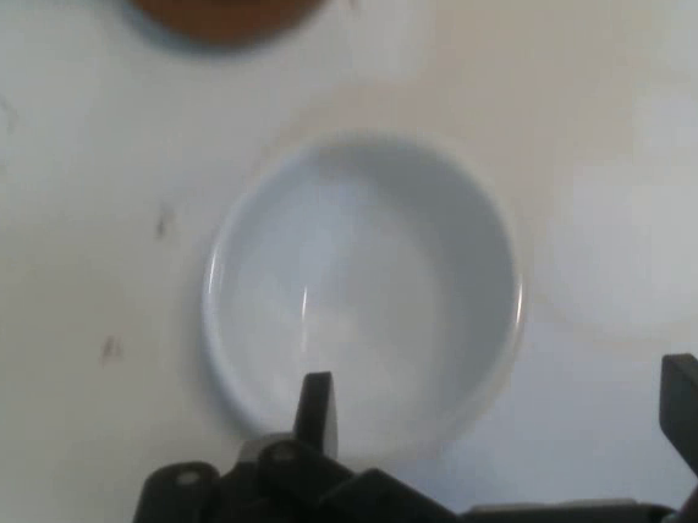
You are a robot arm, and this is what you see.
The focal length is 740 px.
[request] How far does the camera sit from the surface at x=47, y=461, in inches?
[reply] 15.7 inches
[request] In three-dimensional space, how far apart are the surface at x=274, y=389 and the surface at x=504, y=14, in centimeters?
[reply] 23.8 centimeters
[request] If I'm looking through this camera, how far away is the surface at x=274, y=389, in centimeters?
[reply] 37.6 centimeters
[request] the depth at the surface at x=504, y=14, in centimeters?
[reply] 40.8 centimeters
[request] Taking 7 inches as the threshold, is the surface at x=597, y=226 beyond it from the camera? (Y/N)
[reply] Y
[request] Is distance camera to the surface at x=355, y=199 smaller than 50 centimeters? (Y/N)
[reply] Y
